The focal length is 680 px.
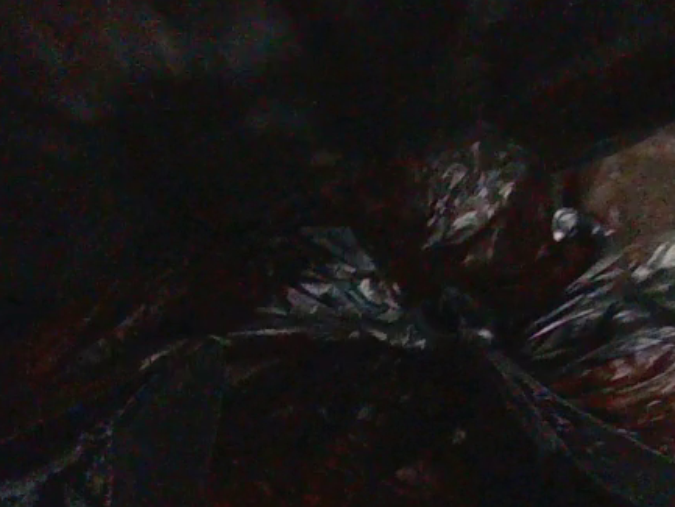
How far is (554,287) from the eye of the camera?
0.141 meters

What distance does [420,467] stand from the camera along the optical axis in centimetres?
13.5

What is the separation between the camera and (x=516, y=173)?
14.7 centimetres

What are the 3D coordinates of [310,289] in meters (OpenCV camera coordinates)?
(-0.006, 0.008, 0.147)

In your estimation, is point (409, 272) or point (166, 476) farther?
point (409, 272)

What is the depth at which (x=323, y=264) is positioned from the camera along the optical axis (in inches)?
5.79

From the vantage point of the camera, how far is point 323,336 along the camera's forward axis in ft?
0.471

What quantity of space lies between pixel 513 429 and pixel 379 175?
0.068 meters

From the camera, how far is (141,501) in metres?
0.097

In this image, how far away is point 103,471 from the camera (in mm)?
85

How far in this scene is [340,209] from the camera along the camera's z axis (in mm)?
148

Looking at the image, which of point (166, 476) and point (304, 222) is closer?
point (166, 476)

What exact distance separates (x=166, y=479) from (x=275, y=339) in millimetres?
42

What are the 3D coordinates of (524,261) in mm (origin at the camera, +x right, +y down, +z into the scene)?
(40, 2, 142)

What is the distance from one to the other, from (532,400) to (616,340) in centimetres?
4.5

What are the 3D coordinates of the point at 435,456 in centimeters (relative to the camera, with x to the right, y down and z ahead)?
(2.0, 4.1, 13.5)

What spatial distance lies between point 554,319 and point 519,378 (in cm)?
2.9

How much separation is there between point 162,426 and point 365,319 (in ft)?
0.167

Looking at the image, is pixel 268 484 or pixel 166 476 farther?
pixel 268 484

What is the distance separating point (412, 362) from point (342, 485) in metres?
0.029

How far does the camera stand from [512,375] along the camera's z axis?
0.115 m
